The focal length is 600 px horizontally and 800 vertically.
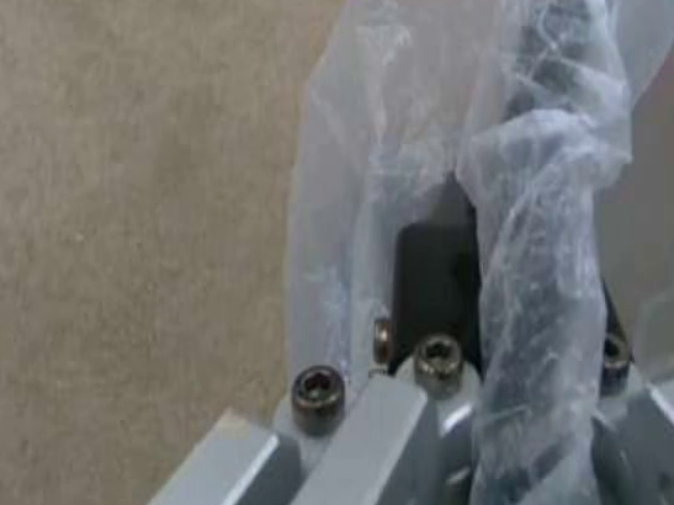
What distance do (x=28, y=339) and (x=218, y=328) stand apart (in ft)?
0.39

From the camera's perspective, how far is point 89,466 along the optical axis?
398 millimetres

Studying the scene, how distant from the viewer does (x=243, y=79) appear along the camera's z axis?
506mm

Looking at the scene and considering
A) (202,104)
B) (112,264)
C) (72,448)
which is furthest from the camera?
(202,104)

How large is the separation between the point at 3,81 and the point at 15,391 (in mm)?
185

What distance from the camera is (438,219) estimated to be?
12.2 cm

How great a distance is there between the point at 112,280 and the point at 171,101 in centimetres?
11.9

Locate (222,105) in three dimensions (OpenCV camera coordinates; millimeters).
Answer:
(-89, -89, 496)

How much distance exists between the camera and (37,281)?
43.7 cm

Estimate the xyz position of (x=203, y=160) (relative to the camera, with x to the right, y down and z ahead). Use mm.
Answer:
(-99, -53, 477)

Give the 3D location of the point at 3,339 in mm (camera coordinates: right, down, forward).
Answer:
(-211, 41, 422)

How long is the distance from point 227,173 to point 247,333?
0.326 ft

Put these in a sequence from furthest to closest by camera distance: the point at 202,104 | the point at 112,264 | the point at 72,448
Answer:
the point at 202,104
the point at 112,264
the point at 72,448

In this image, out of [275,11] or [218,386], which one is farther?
[275,11]

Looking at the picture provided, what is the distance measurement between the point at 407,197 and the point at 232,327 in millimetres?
323

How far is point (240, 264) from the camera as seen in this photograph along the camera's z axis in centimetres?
45.1

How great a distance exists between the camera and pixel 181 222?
458mm

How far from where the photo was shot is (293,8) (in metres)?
0.54

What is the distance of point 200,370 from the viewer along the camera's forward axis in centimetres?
42.3

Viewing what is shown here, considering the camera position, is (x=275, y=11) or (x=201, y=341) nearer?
(x=201, y=341)

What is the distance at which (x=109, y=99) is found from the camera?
49.0cm

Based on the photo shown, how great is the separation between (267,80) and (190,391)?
0.658ft

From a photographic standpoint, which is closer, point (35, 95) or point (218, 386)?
point (218, 386)
